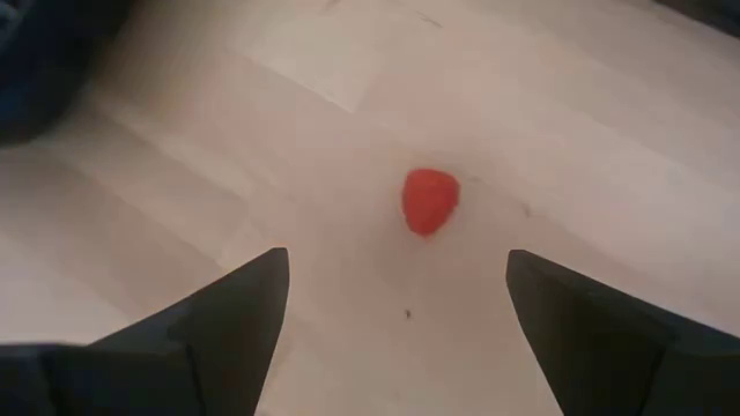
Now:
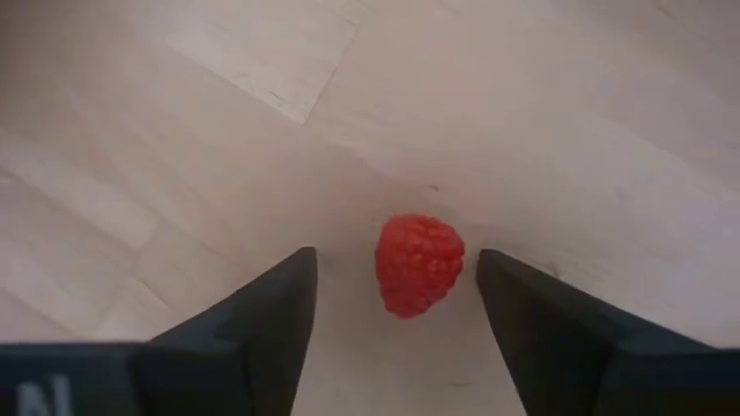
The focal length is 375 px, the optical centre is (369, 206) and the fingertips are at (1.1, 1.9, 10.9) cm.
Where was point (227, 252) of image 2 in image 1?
[302, 197]
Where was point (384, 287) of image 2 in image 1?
[407, 213]
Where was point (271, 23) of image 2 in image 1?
[330, 48]
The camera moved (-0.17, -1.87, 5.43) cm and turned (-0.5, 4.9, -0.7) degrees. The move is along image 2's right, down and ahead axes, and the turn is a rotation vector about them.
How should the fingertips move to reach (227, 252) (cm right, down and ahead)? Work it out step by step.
Match in image 1: (302, 197)
Lens distortion: small
Corrected for the turn = (302, 197) rotated by (0.5, -4.9, 0.7) degrees = (268, 192)
Disparity in y = 192 - 252 = -60 px
Pixels from centre = 192 - 206 = -14 px
Depth = (focal length * move down - pixels from centre * move ahead) / disparity = (375 * (-1.87) - (-14) * 5.43) / (-60) = (-701.25 - (-76.02)) / (-60) = -625.23 / (-60) = 10.4 cm
Right of the camera = (x - centre x) * depth / focal length = (227 - 369) * 10.4 / 375 = -3.9 cm
Down from the camera = (y - centre y) * depth / focal length = (252 - 206) * 10.4 / 375 = 1.3 cm
From the fingertips = (right, down, depth) - fingertips = (-3.9, 1.3, 10.4) - (1.1, 1.9, 10.9) = (-5.0, -0.6, -0.5) cm
Between the fingers? no
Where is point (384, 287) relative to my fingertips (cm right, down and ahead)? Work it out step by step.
Match in image 1: (407, 213)
Lens distortion: small
Corrected for the turn = (407, 213) rotated by (0.5, -4.9, 0.7) degrees = (375, 210)
Disparity in y = 210 - 287 = -77 px
Pixels from centre = 210 - 206 = 4 px
Depth = (focal length * move down - pixels from centre * move ahead) / disparity = (375 * (-1.87) - 4 * 5.43) / (-77) = (-701.25 - 21.72) / (-77) = -722.97 / (-77) = 9.4 cm
Right of the camera = (x - centre x) * depth / focal length = (384 - 369) * 9.4 / 375 = 0.4 cm
Down from the camera = (y - centre y) * depth / focal length = (287 - 206) * 9.4 / 375 = 2.0 cm
From the fingertips = (right, down, depth) - fingertips = (0.4, 2.0, 9.4) - (1.1, 1.9, 10.9) = (-0.7, 0.1, -1.5) cm
Between the fingers? yes
